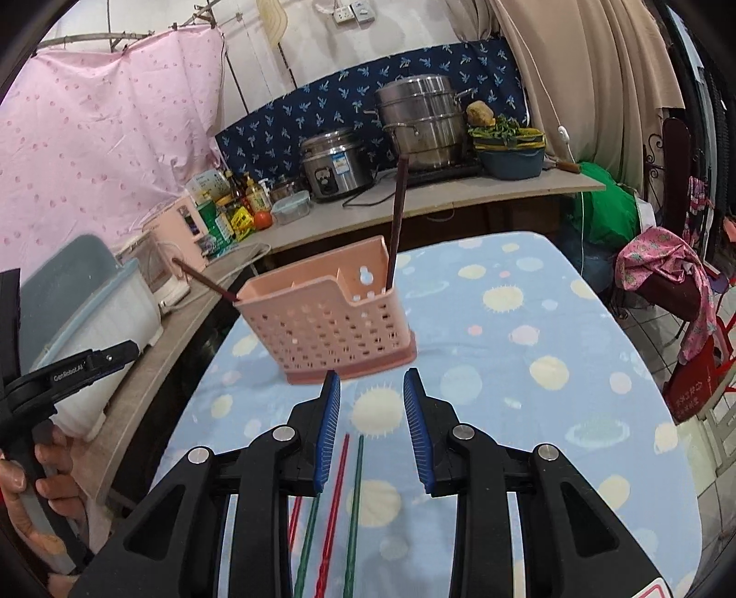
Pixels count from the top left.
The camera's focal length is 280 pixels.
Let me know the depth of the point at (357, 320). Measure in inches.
About 12.3 inches.

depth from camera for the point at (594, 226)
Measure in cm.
About 71.0 centimetres.

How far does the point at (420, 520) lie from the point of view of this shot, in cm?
About 19.8 centimetres.

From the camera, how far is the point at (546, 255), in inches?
About 17.2 inches.

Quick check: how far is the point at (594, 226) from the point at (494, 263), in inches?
About 24.6 inches.

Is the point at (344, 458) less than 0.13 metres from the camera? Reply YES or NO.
NO.

